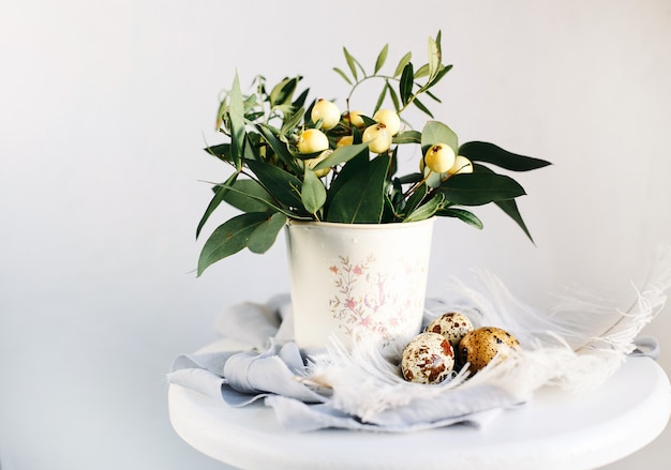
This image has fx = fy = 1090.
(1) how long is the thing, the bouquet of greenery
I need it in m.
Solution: 0.199 meters.
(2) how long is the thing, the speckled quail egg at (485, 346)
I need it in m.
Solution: 0.034 meters.
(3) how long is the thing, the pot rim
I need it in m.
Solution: 0.087 meters.
